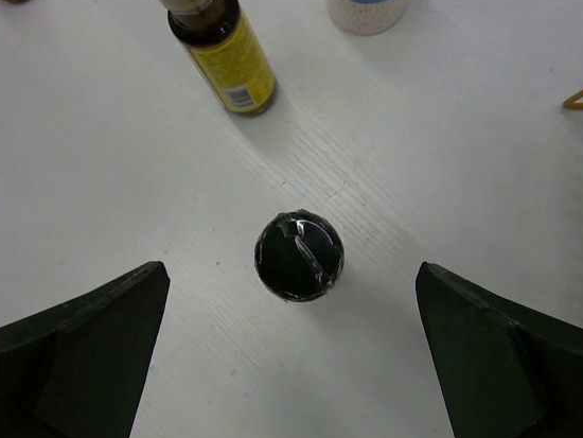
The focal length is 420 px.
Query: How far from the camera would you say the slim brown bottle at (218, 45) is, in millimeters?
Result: It's 207 millimeters away.
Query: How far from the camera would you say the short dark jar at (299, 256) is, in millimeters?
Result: It's 185 millimeters away.
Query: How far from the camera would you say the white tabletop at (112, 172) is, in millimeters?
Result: It's 313 millimeters away.
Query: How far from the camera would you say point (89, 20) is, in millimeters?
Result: It's 325 millimeters away.
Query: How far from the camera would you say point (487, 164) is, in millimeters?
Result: It's 285 millimeters away.
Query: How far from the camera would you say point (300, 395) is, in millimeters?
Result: It's 286 millimeters away.
